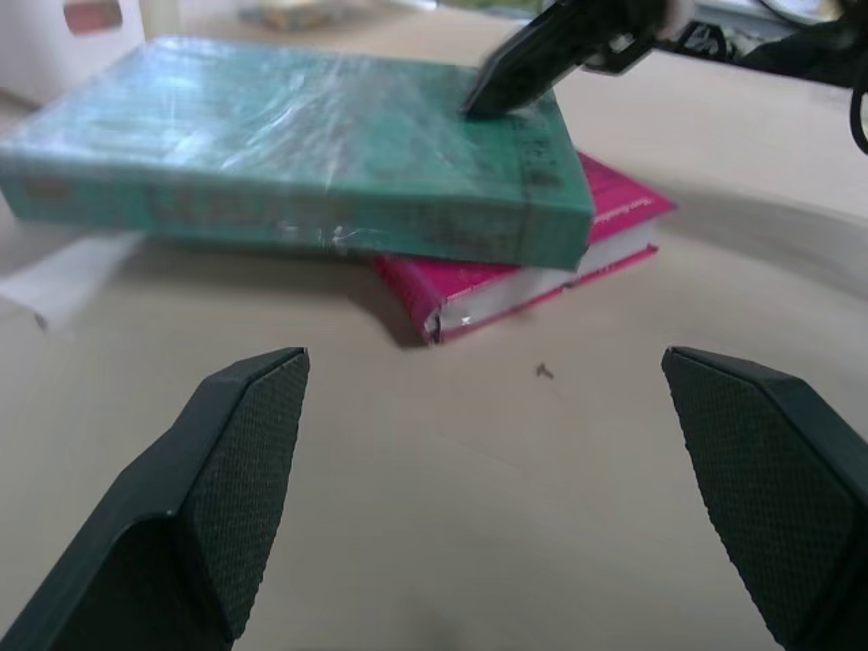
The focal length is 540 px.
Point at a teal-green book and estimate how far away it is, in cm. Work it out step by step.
Position in the image: (204, 139)
Edge pixels: (25, 122), (581, 175)
Span in the image = sqrt((581 - 25)^2 + (175 - 122)^2) = 559 px
True span ≈ 23.9 cm
Distance = focal length * true span / span in the image = 540 * 23.9 / 559 = 23.1 cm
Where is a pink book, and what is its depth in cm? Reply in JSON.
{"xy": [453, 299], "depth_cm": 21.6}
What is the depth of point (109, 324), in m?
0.212
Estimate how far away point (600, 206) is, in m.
0.269
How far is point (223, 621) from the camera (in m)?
0.065
